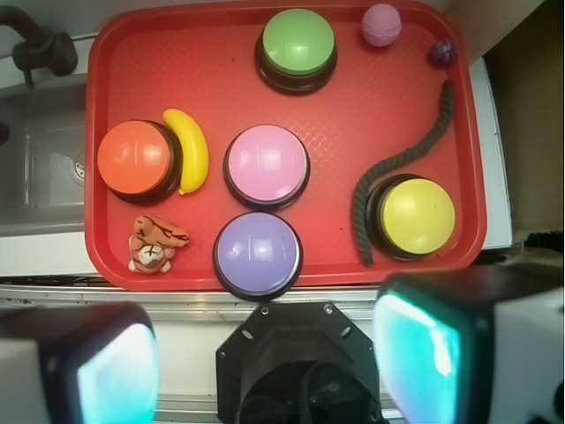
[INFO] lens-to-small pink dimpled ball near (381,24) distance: 30.1 centimeters
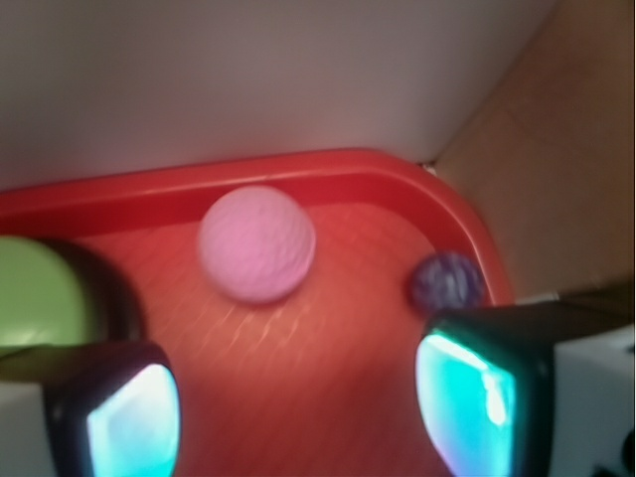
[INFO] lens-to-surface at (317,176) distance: 13.5 centimeters
